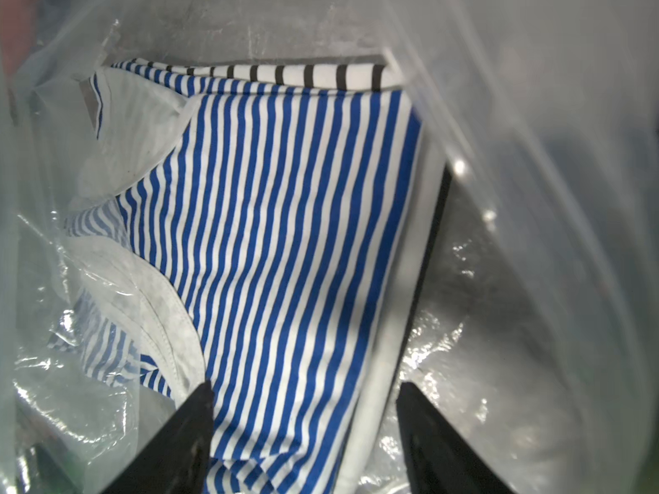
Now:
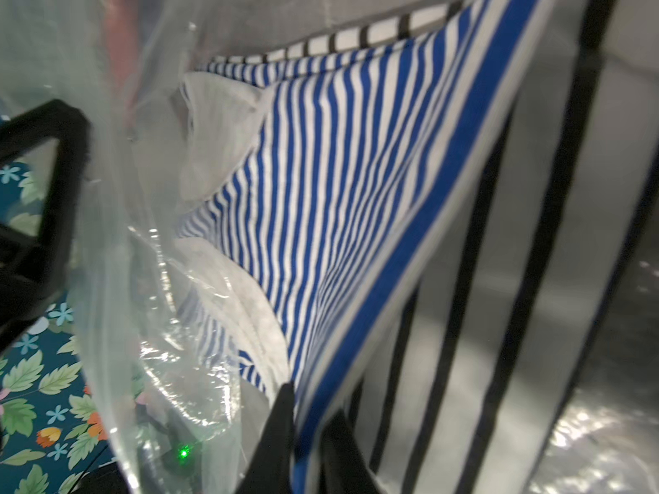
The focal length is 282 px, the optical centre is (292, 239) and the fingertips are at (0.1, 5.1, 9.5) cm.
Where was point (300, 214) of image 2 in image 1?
[219, 212]
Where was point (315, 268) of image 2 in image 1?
[231, 262]
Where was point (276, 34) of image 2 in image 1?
[202, 53]
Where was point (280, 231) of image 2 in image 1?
[197, 227]
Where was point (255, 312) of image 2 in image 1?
[164, 311]
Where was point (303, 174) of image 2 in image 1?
[224, 177]
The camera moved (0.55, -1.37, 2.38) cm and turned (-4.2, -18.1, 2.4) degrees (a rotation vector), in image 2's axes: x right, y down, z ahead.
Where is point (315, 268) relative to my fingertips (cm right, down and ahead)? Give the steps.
In image 1: (231, 262)
Lens distortion: small
Corrected for the turn = (231, 262) rotated by (4.2, 18.1, -2.4) degrees = (322, 242)
Disparity in y = 242 − 268 = -26 px
Pixels from centre = 242 − 239 = 3 px
Depth = (focal length × move down − pixels from centre × move ahead) / disparity = (282 × (-1.37) − 3 × 2.38) / (-26) = (-386.34 − 7.14) / (-26) = -393.48 / (-26) = 15.1 cm
Right of the camera = (x − centre x) × depth / focal length = (315 − 292) × 15.1 / 282 = 1.2 cm
Down from the camera = (y − centre y) × depth / focal length = (268 − 239) × 15.1 / 282 = 1.6 cm
Offset = (right, down, depth) − fingertips = (1.2, 1.6, 15.1) − (0.1, 5.1, 9.5) = (1.1, -3.5, 5.6) cm
Between the fingers? no
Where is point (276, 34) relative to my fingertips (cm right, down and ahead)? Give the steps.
In image 1: (202, 53)
Lens distortion: small
Corrected for the turn = (202, 53) rotated by (4.2, 18.1, -2.4) degrees = (284, 35)
Disparity in x = 284 − 276 = 8 px, too small to triangulate
Estimated depth ≈ 15.8 cm
Right of the camera ≈ -0.9 cm
Down from the camera ≈ -10.7 cm
Offset = (right, down, depth) − fingertips = (-0.9, -10.7, 15.8) − (0.1, 5.1, 9.5) = (-1.0, -15.8, 6.3) cm
Between the fingers? no
